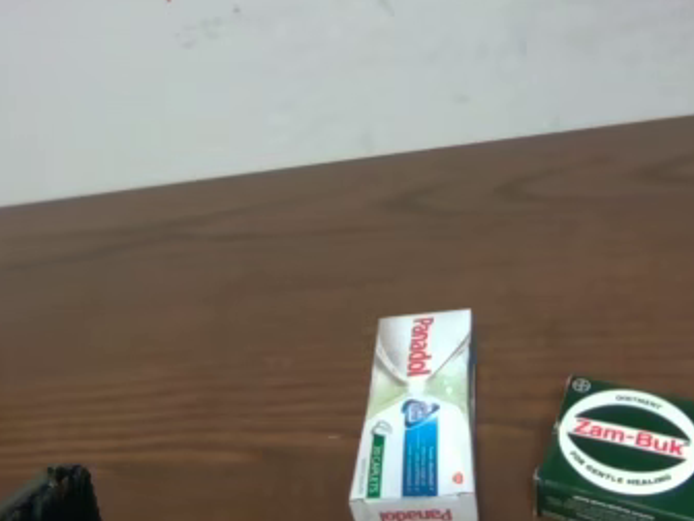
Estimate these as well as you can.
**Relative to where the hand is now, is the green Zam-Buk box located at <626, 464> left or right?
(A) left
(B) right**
(B)

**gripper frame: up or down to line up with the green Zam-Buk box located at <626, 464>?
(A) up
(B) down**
(B)

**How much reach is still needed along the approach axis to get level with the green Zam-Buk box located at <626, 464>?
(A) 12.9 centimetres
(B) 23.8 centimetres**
(A)

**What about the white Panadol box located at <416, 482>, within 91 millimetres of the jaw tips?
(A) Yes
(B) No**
(B)

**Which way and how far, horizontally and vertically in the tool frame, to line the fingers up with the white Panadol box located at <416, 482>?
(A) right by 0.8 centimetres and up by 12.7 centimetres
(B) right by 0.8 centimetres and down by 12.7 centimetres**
(B)

